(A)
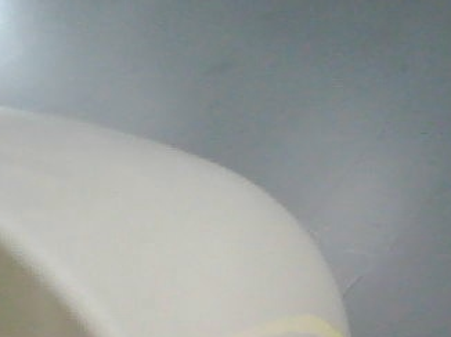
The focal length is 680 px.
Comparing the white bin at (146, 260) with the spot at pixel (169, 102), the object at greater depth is the spot at pixel (169, 102).
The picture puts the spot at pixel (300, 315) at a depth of 0.11 metres.
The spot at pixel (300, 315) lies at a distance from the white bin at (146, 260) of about 0.03 metres.
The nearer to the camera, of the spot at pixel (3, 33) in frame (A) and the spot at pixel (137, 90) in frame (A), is the spot at pixel (137, 90) in frame (A).
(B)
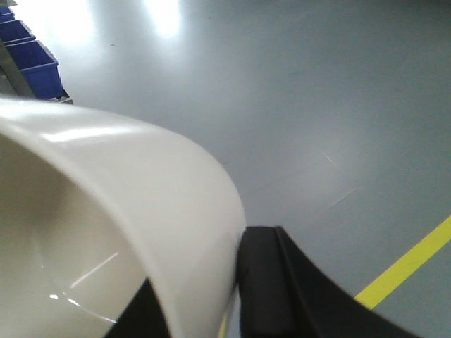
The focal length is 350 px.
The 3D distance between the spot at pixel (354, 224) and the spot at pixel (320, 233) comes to 0.13 metres.
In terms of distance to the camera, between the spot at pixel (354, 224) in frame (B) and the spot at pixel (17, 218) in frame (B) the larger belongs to the spot at pixel (354, 224) in frame (B).
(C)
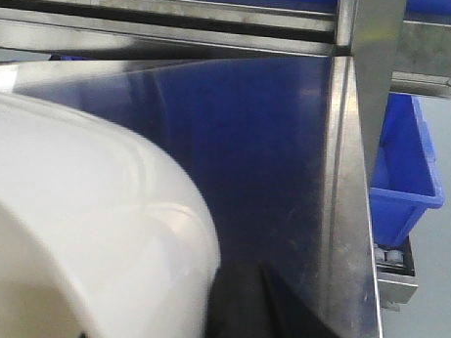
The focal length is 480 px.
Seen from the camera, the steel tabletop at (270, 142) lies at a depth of 0.44 metres.
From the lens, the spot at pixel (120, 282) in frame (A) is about 0.09 metres away.
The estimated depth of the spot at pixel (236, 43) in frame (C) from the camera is 0.56 metres.
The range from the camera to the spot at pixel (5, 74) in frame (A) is 2.10 metres.
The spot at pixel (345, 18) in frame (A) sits 1.96 metres from the camera.
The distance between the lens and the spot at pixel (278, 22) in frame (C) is 0.55 metres.
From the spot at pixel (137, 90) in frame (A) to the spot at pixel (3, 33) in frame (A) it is 0.62 metres.
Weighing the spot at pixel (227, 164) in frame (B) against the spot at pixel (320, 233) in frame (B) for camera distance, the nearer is the spot at pixel (320, 233) in frame (B).
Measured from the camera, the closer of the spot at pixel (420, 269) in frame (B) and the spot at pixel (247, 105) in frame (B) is the spot at pixel (420, 269) in frame (B).
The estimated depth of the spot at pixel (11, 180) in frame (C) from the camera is 0.08 metres.
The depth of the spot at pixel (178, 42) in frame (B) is 2.36 metres.
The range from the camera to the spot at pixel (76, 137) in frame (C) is 0.11 metres.
